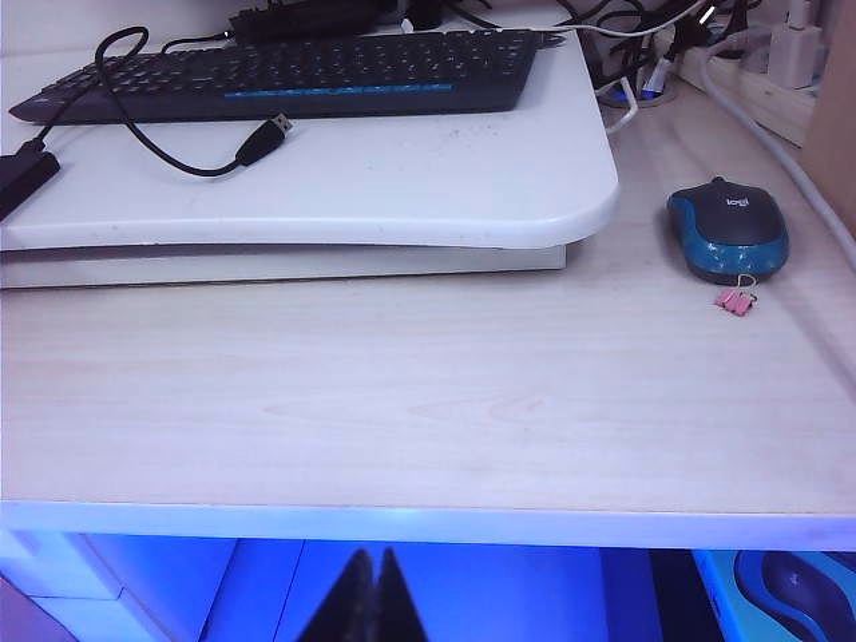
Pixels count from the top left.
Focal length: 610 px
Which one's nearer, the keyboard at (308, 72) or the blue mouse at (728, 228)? The blue mouse.
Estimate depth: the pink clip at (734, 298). Roughly 33.2 cm.
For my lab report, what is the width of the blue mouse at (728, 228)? Roughly 5.7 cm.
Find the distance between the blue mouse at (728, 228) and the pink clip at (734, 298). Roughly 4.1 cm.
